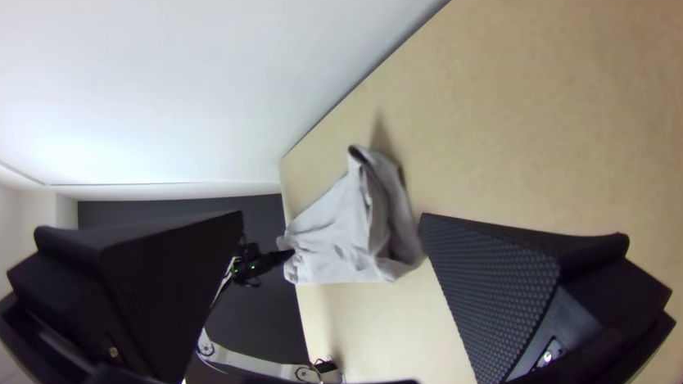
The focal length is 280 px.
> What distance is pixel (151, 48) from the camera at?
Looks like 0.284 m.
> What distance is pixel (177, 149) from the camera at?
Looks like 0.690 m.
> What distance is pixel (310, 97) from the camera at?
Looks like 0.530 m.
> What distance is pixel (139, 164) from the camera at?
Looks like 0.768 m.
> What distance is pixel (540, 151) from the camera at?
Looks like 0.202 m.
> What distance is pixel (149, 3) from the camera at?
Looks like 0.209 m.
